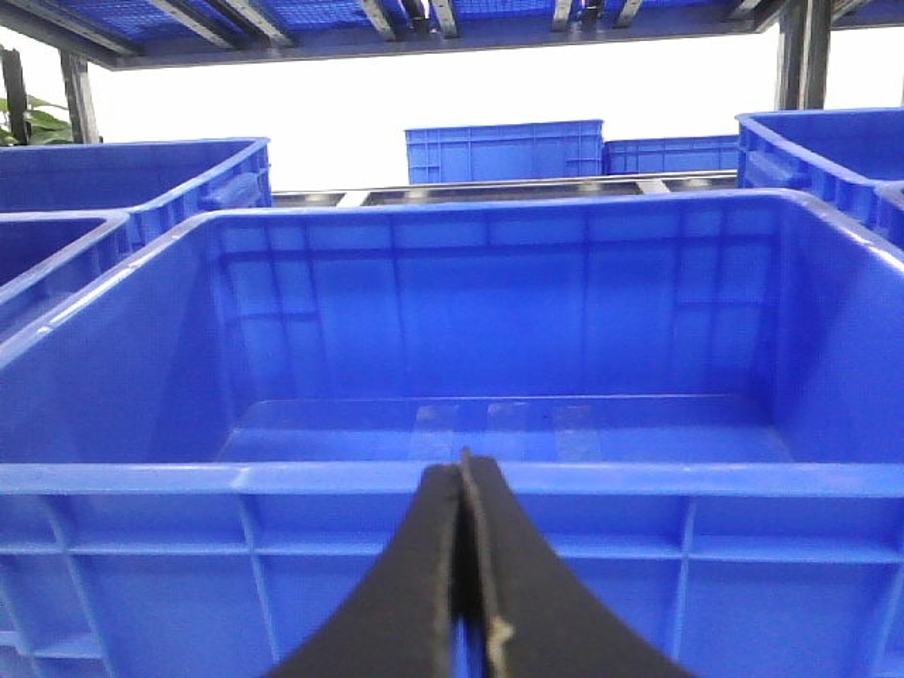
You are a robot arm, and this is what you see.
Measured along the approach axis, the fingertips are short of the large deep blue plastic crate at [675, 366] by 0.389 meters.
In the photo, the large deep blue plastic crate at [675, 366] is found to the right of the gripper.
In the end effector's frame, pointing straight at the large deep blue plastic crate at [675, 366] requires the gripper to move down.
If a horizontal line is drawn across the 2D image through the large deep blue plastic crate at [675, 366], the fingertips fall below it.
